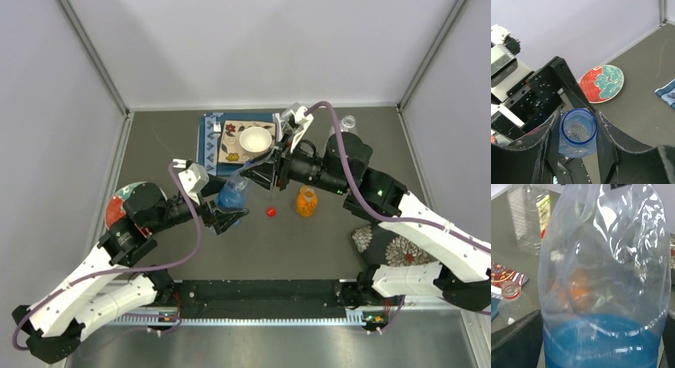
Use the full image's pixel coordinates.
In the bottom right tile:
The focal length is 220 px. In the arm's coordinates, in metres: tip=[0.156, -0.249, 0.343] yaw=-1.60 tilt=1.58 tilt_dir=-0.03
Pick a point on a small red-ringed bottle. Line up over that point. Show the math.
Small red-ringed bottle: pixel (510, 298)
Spot straight below the gripper: (601, 314)
Gap right in the picture ≈ -0.141 m
Gap up in the picture ≈ 0.140 m
Picture right, in the arm's axes = (cos(yaw), sin(yaw)) = (cos(-1.60), sin(-1.60)) = (-0.029, -1.000)
Picture up, in the arm's axes = (-sin(yaw), cos(yaw)) = (1.000, -0.029)
Move = gap right × picture right + gap up × picture up = -0.141 × (-0.029, -1.000) + 0.140 × (1.000, -0.029) = (0.144, 0.137) m
Goal = tip + move = (0.156, -0.249) + (0.144, 0.137) = (0.300, -0.112) m
Distance to move = √(0.144² + 0.137²) = 0.199 m
Lined up before moving (within 0.02 m)? 0.199 ≥ 0.02, so no
